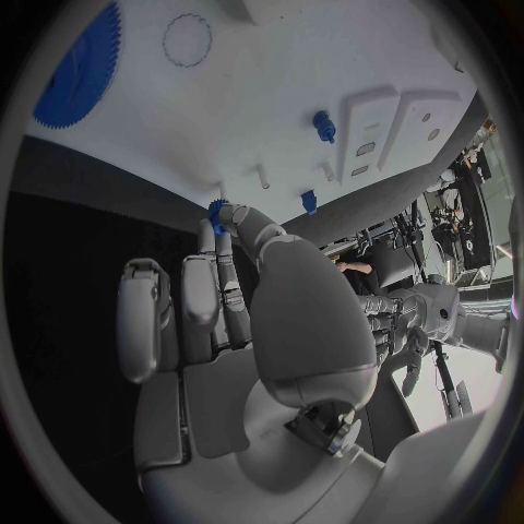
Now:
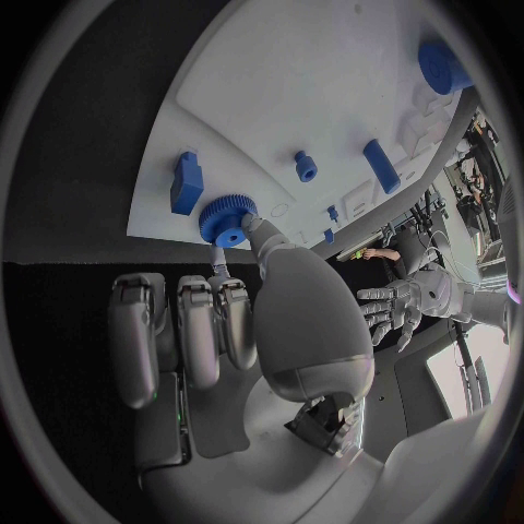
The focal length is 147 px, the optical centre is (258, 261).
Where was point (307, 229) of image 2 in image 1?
[271, 166]
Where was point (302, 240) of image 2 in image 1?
[263, 197]
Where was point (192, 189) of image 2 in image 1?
moved
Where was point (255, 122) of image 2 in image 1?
out of view
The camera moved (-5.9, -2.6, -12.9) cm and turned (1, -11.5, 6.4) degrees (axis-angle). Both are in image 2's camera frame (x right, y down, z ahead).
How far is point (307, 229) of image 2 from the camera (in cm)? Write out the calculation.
Match in image 1: (271, 166)
Lens distortion: too large to triangulate
Estimated depth ≈ 25.4 cm
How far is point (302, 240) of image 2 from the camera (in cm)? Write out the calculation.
Match in image 1: (263, 197)
Lens distortion: too large to triangulate
Estimated depth ≈ 29.5 cm
